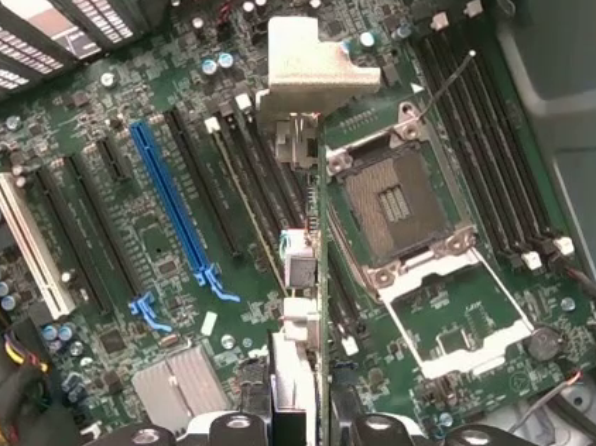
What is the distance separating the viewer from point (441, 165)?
1.073ft

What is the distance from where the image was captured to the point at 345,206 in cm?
32.3

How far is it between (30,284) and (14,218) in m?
0.041

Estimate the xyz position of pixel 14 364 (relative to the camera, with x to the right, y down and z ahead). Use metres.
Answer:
(-0.162, 0.081, 0.307)

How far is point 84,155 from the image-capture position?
0.307 meters

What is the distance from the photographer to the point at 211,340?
323 millimetres

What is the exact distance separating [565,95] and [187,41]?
0.204 m

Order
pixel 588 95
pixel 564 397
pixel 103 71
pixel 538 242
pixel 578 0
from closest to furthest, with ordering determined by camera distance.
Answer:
pixel 578 0 < pixel 588 95 < pixel 103 71 < pixel 538 242 < pixel 564 397

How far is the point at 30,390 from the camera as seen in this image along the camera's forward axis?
267mm

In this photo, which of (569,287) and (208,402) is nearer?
(208,402)

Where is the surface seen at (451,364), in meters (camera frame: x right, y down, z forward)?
(0.078, 0.072, 0.288)

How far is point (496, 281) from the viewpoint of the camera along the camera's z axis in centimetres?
33.8

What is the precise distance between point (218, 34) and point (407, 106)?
0.115m

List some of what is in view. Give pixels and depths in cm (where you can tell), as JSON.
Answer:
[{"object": "empty processor socket", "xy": [397, 201], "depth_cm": 32.5}, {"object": "gpu", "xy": [297, 340]}]

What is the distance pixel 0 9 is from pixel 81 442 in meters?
0.224

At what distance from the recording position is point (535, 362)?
1.133ft

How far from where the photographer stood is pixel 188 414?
319mm

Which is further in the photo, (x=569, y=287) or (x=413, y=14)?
(x=569, y=287)
